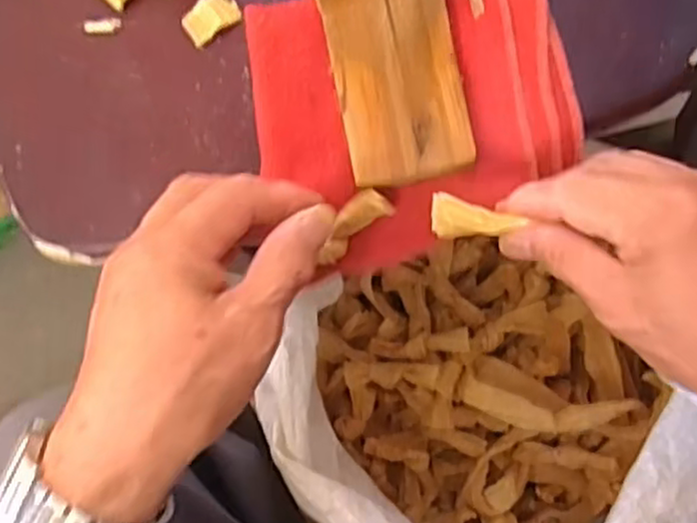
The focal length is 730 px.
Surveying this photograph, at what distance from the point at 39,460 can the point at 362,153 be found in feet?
0.642

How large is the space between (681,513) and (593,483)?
146mm

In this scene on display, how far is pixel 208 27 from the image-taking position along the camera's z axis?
0.404m

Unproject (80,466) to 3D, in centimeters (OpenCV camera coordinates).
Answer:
(-9.2, 7.2, 25.5)

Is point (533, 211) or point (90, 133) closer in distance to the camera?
point (533, 211)

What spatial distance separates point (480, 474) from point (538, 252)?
0.282m

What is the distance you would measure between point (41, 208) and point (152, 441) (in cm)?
19.9

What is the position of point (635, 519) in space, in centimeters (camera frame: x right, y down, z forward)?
(16.6, 14.9, 38.9)

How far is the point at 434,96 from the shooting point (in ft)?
1.180

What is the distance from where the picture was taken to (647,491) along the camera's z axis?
394 millimetres

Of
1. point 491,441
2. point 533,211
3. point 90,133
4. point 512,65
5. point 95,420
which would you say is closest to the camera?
point 95,420

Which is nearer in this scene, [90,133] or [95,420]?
[95,420]

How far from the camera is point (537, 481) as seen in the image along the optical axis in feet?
1.777

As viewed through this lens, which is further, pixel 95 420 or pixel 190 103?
pixel 190 103

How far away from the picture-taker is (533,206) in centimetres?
30.4

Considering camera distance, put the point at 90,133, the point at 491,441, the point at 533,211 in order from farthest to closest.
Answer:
the point at 491,441, the point at 90,133, the point at 533,211

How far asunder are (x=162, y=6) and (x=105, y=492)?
0.268m

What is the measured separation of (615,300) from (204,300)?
158mm

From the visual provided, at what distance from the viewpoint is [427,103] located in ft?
1.180

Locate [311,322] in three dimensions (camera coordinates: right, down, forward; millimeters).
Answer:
(-21, 38, 435)

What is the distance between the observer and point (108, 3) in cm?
41.6

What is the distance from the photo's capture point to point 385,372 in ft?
1.695

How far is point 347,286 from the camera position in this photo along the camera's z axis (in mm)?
576
